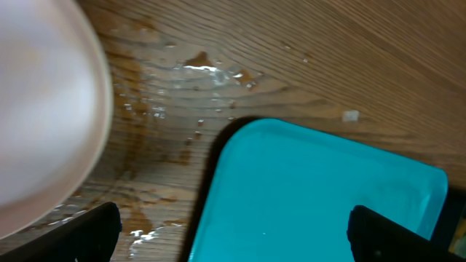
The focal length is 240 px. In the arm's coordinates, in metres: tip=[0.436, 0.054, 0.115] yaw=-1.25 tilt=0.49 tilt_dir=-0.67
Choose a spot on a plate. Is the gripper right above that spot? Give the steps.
Plate: pixel (44, 109)
Going straight down, the gripper lands at: (176, 145)
Error right in the picture ≈ -0.089 m
Error up in the picture ≈ 0.034 m
Picture right, in the arm's axes = (cos(yaw), sin(yaw)) = (cos(-1.25), sin(-1.25)) = (0.315, -0.949)
Picture up, in the arm's axes = (-sin(yaw), cos(yaw)) = (0.949, 0.315)
Move = error right · picture right + error up · picture up = -0.089 · (0.315, -0.949) + 0.034 · (0.949, 0.315) = (0.004, 0.095) m
Target = tip + move = (0.436, 0.054) + (0.004, 0.095) = (0.440, 0.149) m
Length of the move = √(0.004² + 0.095²) = 0.095 m
Lined up (within 0.02 m)? 0.095 ≥ 0.02, so no
